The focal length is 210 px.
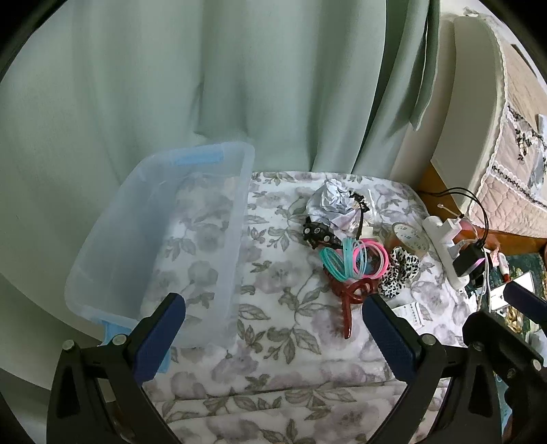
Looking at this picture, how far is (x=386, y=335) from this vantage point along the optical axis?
7.6 cm

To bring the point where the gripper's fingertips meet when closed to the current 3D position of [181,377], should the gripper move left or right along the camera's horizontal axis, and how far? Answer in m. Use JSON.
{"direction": "left", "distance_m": 0.126}

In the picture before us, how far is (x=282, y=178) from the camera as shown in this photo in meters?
0.512

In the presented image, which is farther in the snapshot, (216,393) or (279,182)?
(279,182)

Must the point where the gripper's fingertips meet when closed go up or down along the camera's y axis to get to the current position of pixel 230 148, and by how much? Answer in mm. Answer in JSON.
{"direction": "up", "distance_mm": 177}

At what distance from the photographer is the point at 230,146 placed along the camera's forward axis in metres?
0.324

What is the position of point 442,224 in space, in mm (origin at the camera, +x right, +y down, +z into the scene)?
(370, -20, 343)

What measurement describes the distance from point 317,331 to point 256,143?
40.4 cm

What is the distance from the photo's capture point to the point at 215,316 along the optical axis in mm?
166

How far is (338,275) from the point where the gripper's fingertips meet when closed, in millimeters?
183

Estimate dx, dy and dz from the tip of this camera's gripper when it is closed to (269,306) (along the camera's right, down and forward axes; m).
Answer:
(-0.001, 0.074, 0.176)

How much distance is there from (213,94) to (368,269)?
1.456 ft

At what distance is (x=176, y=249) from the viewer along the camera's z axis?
372 millimetres

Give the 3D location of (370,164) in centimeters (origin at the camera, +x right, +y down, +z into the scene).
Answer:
(26.5, -18.6, 49.7)

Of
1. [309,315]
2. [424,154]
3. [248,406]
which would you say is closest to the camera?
[248,406]

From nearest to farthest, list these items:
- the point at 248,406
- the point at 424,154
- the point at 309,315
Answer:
the point at 248,406, the point at 309,315, the point at 424,154

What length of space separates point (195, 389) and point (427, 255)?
49.2cm

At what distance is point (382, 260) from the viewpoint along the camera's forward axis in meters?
0.302

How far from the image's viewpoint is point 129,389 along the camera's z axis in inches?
1.53

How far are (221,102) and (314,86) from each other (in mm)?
198

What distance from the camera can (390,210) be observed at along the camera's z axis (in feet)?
1.484

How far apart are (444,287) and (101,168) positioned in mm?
729

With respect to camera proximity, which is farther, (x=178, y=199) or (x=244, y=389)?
(x=178, y=199)

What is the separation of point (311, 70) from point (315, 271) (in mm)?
402

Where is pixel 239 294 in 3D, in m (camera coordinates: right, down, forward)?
(-0.048, 0.094, 0.317)

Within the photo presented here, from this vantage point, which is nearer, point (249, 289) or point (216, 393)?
point (216, 393)

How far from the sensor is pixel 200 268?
0.347m
